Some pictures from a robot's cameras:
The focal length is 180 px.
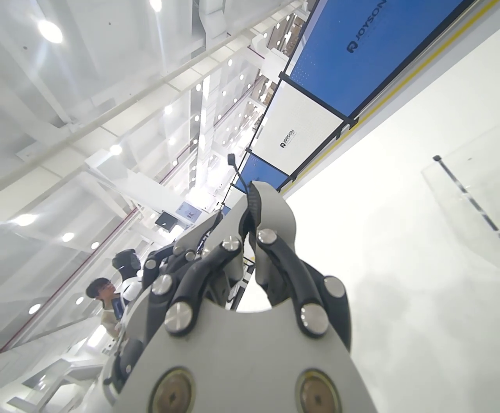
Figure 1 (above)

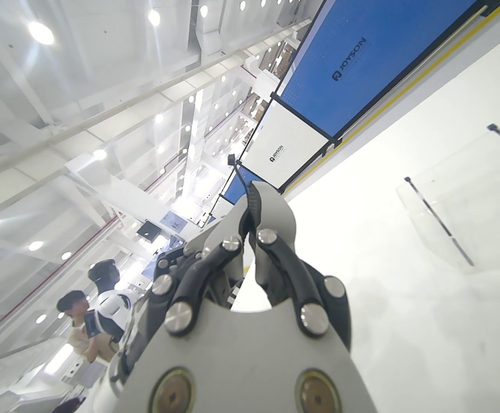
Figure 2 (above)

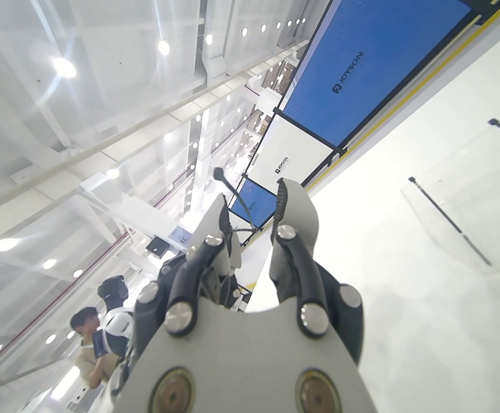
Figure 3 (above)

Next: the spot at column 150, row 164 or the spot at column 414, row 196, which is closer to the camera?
the spot at column 414, row 196
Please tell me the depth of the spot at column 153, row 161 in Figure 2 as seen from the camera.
~5.07 meters
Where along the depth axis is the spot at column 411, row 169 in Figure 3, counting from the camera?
~0.27 meters
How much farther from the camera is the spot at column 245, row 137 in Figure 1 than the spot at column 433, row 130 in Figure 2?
6.07 meters
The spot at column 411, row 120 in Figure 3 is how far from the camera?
~0.34 meters
